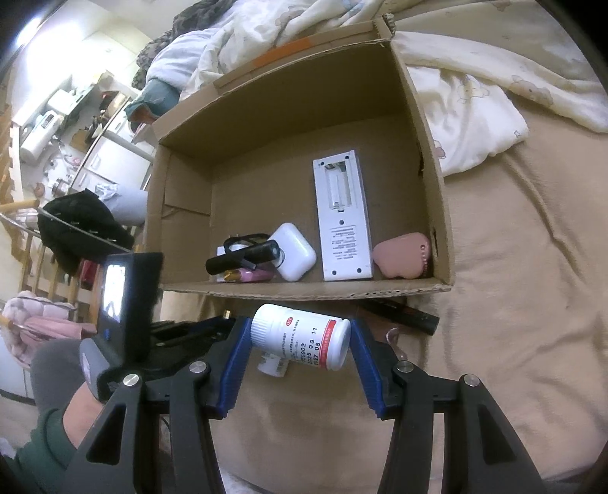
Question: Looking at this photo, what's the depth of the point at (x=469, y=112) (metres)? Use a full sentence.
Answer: The point at (x=469, y=112) has a depth from the camera of 0.156 m.

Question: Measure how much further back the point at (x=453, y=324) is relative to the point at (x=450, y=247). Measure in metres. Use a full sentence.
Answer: From the camera, the point at (x=453, y=324) is more distant than the point at (x=450, y=247) by 0.058 m.

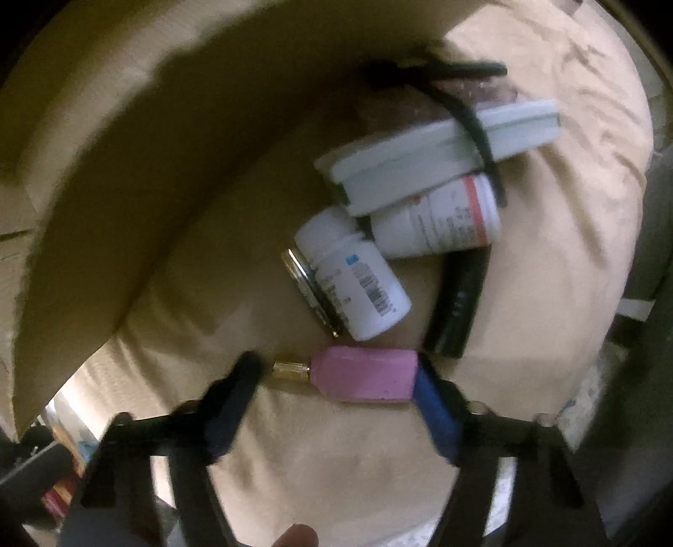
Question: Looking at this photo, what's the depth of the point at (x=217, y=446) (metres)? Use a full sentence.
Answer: The point at (x=217, y=446) has a depth from the camera of 0.063 m.

